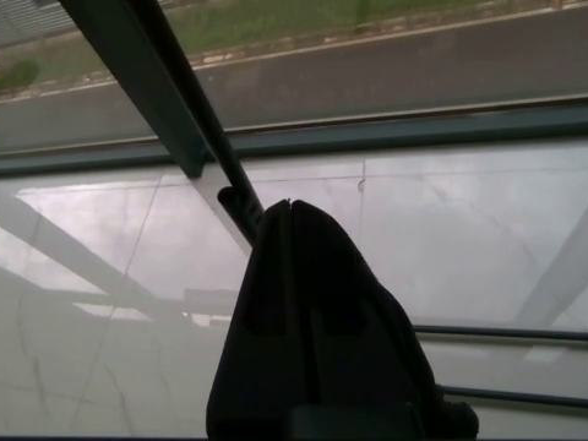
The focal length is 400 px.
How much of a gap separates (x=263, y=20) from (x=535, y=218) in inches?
36.89

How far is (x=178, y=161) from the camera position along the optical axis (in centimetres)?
145.5

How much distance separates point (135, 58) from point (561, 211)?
1281 mm

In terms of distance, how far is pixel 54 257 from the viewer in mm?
1487

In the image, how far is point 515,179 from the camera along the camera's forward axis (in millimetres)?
1237

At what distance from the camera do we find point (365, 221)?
4.180 feet

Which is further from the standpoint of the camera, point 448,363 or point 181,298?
point 181,298

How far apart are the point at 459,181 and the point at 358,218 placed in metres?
0.324

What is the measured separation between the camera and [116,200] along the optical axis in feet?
5.149

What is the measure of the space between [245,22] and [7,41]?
831 millimetres

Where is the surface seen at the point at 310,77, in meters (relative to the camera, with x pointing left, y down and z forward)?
(-0.048, -0.454, 1.288)

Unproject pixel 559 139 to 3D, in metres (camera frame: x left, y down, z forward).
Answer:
(-0.786, -0.243, 1.272)

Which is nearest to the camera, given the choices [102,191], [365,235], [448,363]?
[448,363]

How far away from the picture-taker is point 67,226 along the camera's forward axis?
1.558m

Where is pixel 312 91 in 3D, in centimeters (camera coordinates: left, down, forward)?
(-5.7, -42.6, 133.6)

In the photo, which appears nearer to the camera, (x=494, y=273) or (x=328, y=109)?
(x=494, y=273)

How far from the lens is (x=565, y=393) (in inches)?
37.03

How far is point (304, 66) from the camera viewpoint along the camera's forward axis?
1253 millimetres

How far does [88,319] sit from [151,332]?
261 mm

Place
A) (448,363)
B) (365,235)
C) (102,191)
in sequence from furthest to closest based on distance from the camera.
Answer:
(102,191)
(365,235)
(448,363)

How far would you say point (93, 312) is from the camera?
1313 millimetres

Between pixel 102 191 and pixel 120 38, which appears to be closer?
pixel 120 38

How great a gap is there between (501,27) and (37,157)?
1.888 meters
